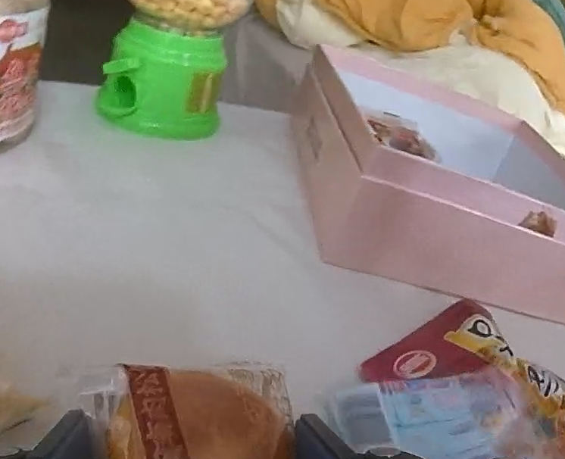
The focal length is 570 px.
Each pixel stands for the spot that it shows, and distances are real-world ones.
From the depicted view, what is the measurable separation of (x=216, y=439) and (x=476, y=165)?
400mm

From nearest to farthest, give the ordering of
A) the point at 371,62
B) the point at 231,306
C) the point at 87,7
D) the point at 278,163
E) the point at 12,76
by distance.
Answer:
the point at 231,306
the point at 12,76
the point at 278,163
the point at 371,62
the point at 87,7

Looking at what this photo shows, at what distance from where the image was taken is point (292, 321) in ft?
0.771

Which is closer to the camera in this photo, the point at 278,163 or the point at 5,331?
the point at 5,331

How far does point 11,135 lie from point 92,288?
12.2cm

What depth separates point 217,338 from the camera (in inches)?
8.30

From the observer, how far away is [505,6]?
1031 mm

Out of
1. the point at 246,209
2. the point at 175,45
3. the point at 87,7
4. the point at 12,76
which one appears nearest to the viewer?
the point at 12,76

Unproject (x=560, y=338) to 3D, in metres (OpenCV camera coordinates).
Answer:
(0.169, 0.059, 0.307)

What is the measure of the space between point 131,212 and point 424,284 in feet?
0.506

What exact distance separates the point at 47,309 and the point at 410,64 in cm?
85.8

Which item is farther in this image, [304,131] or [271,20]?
[271,20]

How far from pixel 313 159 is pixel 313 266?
3.42 inches

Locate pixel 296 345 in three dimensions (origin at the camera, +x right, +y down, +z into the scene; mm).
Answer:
(6, 46, 223)

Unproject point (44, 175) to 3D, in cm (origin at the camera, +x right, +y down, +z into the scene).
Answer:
(-11.9, -2.9, 26.7)

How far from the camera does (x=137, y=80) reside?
333mm

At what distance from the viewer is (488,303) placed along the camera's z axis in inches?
11.94

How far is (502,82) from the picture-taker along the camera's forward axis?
85.1 cm

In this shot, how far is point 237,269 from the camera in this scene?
9.97 inches

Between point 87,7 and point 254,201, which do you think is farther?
point 87,7

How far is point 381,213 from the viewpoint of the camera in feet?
0.884

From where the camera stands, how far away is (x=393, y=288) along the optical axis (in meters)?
0.285

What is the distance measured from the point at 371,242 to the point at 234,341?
0.096 meters
